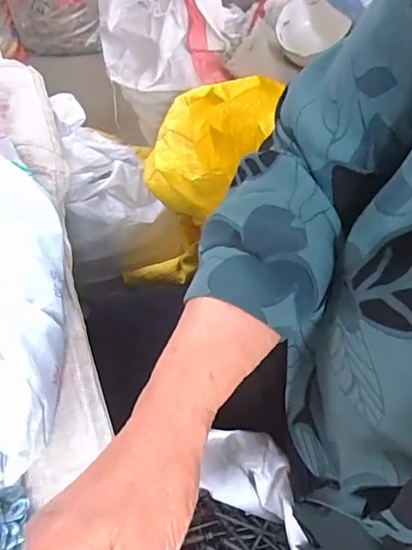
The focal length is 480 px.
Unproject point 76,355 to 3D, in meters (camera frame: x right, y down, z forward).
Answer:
(-0.114, 0.072, 0.409)

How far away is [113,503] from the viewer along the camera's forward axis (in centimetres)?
21.5

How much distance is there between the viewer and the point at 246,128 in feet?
2.43

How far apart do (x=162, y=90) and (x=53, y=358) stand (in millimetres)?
607

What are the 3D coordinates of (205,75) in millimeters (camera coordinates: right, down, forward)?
(-5, -340, 853)

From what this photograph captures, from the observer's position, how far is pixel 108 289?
82.2 cm

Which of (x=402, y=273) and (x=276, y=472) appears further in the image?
(x=276, y=472)

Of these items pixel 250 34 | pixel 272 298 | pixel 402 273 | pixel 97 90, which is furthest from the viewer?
pixel 97 90

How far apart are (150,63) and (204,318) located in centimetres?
70.0

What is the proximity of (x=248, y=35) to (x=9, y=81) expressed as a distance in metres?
0.41

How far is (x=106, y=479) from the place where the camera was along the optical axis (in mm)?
225

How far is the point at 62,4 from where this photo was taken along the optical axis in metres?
1.41

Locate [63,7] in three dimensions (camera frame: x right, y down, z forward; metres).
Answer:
(-0.419, -0.770, 1.417)

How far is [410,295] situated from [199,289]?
12.0cm

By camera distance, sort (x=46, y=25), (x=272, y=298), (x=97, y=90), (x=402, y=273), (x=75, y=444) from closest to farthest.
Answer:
(x=402, y=273) → (x=272, y=298) → (x=75, y=444) → (x=46, y=25) → (x=97, y=90)

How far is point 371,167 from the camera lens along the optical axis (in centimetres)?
27.0

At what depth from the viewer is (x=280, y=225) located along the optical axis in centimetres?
31.0

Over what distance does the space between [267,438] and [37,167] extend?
0.39 metres

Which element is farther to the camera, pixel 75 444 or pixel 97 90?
pixel 97 90

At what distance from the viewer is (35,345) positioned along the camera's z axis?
36.1cm

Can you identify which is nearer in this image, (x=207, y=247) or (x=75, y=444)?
(x=207, y=247)

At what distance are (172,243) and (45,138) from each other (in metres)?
0.27

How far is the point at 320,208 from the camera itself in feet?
1.02
